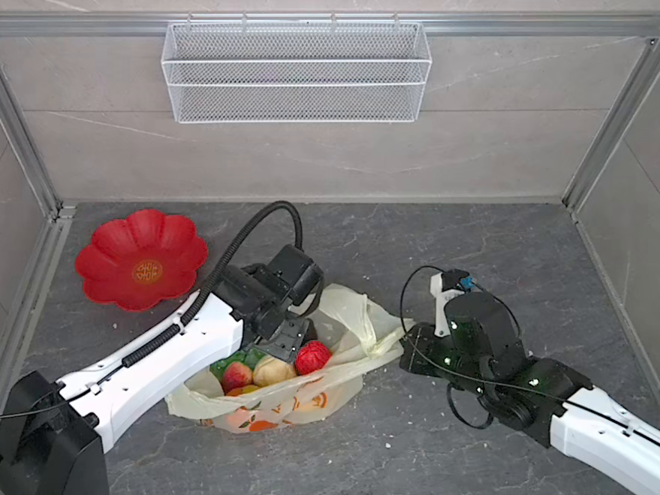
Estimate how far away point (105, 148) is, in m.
1.156
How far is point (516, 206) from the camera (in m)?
1.238
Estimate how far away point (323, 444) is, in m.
0.886
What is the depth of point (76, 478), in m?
0.431
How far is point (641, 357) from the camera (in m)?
1.041
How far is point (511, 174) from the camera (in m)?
1.212
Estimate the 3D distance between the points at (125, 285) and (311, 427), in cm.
44.8
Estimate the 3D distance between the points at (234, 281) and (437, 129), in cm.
70.3
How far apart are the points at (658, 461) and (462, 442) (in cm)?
42.7
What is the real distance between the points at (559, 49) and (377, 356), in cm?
65.3
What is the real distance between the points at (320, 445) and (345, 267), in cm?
37.1
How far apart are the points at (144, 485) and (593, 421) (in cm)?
63.8
